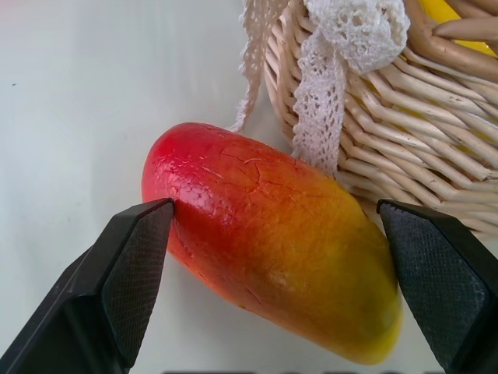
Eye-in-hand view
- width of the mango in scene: 4.9 centimeters
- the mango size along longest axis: 9.4 centimeters
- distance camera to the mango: 8.3 centimeters
